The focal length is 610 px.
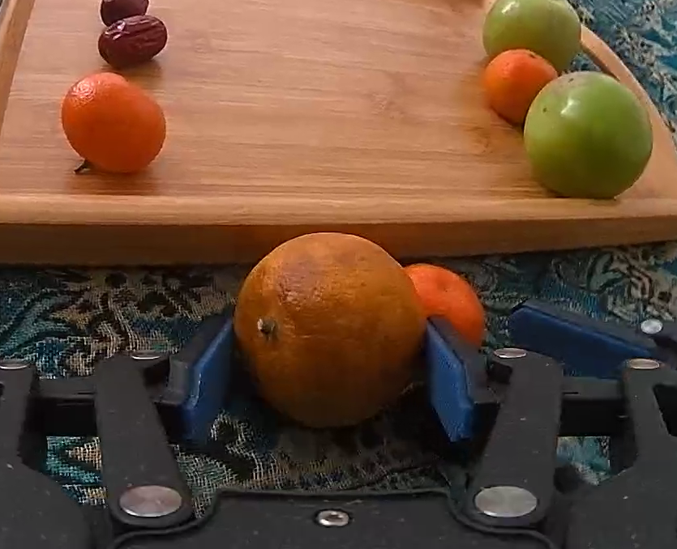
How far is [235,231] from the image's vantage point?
0.587 feet

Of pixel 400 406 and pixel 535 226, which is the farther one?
pixel 535 226

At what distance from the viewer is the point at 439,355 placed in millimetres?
128

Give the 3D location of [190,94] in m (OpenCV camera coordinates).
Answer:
(-0.062, -0.074, 0.238)

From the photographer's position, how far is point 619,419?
9.2cm

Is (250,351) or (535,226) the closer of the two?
(250,351)

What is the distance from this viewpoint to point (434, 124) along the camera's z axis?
0.274 meters

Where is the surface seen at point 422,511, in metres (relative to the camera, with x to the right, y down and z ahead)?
(0.009, 0.027, 0.065)

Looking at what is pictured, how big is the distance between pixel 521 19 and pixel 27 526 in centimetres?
32.7

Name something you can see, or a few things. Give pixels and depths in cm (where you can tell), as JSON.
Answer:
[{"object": "wooden tray", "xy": [268, 230]}, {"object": "small tangerine", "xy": [450, 295], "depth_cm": 18.3}, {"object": "big orange", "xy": [330, 329], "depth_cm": 13.3}]

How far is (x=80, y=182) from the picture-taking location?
0.190m

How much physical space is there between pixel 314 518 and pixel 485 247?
0.174m

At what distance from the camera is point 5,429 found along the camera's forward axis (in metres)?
0.076

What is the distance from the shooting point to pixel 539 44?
0.999 ft

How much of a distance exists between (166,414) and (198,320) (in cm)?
8.3

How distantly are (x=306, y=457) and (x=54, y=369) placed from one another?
0.072m

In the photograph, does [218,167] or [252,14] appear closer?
[218,167]

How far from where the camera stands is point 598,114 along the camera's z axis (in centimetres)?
22.8
